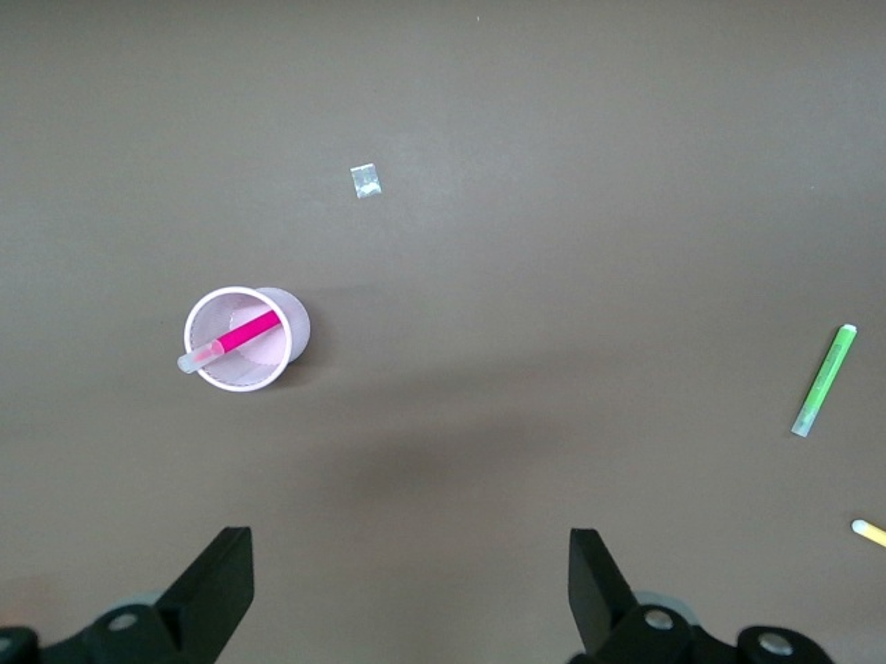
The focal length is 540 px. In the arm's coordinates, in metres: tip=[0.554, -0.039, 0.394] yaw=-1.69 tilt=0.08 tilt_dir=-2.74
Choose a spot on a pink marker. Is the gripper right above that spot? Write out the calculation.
Pink marker: pixel (237, 339)
Where the gripper would land: (421, 336)
Offset right in the image ≈ -0.160 m
Offset up in the image ≈ 0.014 m
Image right, in the arm's axes = (cos(yaw), sin(yaw)) = (cos(-1.69), sin(-1.69)) = (-0.119, -0.993)
Image up, in the arm's axes = (-sin(yaw), cos(yaw)) = (0.993, -0.119)
Move = offset right · image right + offset up · image up = -0.160 · (-0.119, -0.993) + 0.014 · (0.993, -0.119) = (0.033, 0.157) m
Target = tip + move = (0.554, -0.039) + (0.033, 0.157) = (0.587, 0.118) m
Distance to move = √(0.033² + 0.157²) = 0.160 m
Lined up (within 0.02 m)? 0.160 ≥ 0.02, so no
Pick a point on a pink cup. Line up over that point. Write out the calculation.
Pink cup: pixel (288, 347)
Where the gripper would land: (421, 336)
Offset right in the image ≈ -0.115 m
Offset up in the image ≈ 0.006 m (measured parallel to the ground, though from here the point appears below the landing spot)
Image right, in the arm's axes = (cos(yaw), sin(yaw)) = (cos(-1.69), sin(-1.69)) = (-0.119, -0.993)
Image up, in the arm's axes = (-sin(yaw), cos(yaw)) = (0.993, -0.119)
Move = offset right · image right + offset up · image up = -0.115 · (-0.119, -0.993) + 0.006 · (0.993, -0.119) = (0.020, 0.113) m
Target = tip + move = (0.554, -0.039) + (0.020, 0.113) = (0.574, 0.074) m
Distance to move = √(0.020² + 0.113²) = 0.115 m
Lined up already (within 0.02 m)? 0.115 ≥ 0.02, so no
